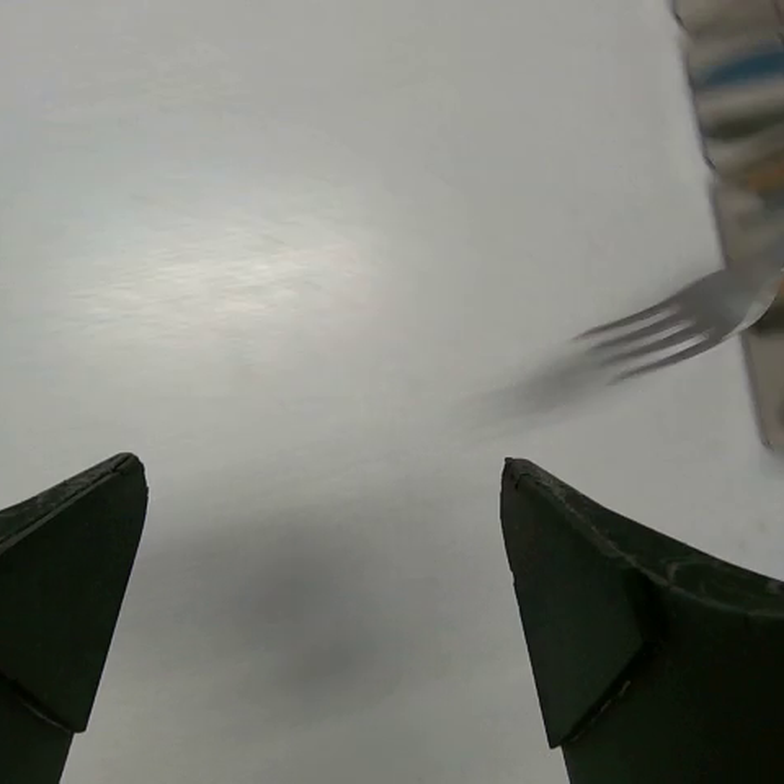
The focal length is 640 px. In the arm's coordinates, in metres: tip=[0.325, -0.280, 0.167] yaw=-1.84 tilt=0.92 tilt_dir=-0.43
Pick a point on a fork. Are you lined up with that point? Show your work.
Fork: pixel (683, 319)
Spot straight below the gripper: (266, 439)
Offset right in the picture ≈ 0.219 m
Offset up in the picture ≈ 0.061 m
Picture right, in the arm's axes = (cos(yaw), sin(yaw)) = (cos(-1.84), sin(-1.84)) = (-0.266, -0.964)
Picture up, in the arm's axes = (-sin(yaw), cos(yaw)) = (0.964, -0.266)
Move = offset right × picture right + offset up × picture up = 0.219 × (-0.266, -0.964) + 0.061 × (0.964, -0.266) = (0.001, -0.227) m
Target = tip + move = (0.325, -0.280) + (0.001, -0.227) = (0.326, -0.507) m
Distance to move = √(0.001² + (-0.227)²) = 0.227 m
Lined up (within 0.02 m)? 0.227 ≥ 0.02, so no
